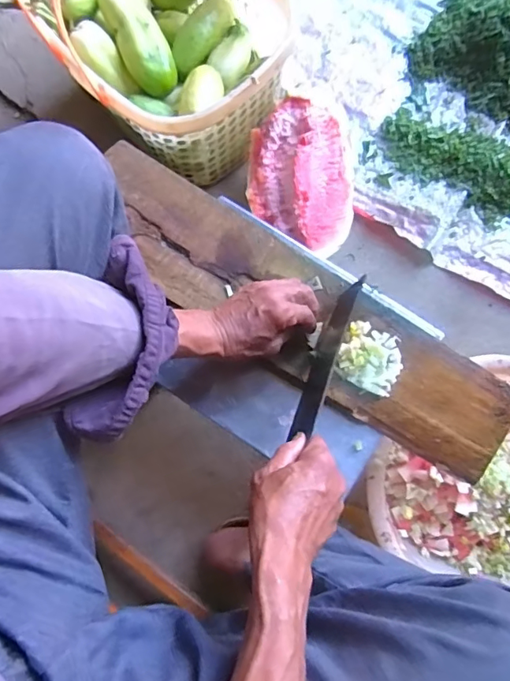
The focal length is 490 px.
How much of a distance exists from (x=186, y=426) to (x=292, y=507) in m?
0.441

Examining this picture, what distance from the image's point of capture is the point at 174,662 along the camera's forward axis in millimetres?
400

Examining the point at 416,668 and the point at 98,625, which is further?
the point at 98,625

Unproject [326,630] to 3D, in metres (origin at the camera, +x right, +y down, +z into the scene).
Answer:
(0.058, 0.233, 0.393)

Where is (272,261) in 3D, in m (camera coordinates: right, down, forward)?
(0.022, -0.100, 0.631)

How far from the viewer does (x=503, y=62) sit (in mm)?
890

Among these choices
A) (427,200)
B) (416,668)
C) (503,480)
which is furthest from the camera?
(427,200)

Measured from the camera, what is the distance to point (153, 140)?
756mm

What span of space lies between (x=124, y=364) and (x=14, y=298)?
109 mm

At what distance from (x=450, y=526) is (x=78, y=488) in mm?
566

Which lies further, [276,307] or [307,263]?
[307,263]

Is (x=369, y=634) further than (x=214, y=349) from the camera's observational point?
No

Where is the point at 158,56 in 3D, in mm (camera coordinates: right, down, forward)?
(-146, -428, 752)

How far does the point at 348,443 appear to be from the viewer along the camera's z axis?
608mm

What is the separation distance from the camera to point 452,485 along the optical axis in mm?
720

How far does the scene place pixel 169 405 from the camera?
82.2cm

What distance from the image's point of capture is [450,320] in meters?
0.853

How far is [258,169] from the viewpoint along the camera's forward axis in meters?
0.791

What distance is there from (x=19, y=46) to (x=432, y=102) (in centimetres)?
78.3

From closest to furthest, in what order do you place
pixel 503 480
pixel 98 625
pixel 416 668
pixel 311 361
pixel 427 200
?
pixel 416 668, pixel 98 625, pixel 311 361, pixel 503 480, pixel 427 200

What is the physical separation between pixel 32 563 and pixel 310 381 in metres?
0.348

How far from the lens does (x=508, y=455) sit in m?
0.745

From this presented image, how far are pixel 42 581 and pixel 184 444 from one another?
443 millimetres
